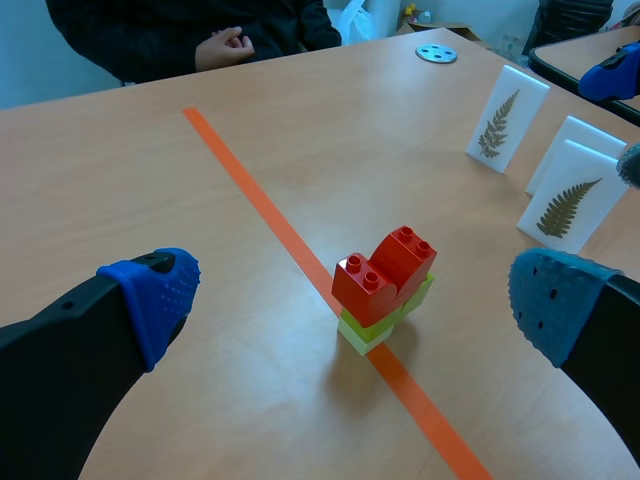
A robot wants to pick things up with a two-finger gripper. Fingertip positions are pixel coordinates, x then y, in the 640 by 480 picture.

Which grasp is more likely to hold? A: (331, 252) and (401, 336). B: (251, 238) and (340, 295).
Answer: A

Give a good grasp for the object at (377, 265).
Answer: [[356, 249], [418, 314]]

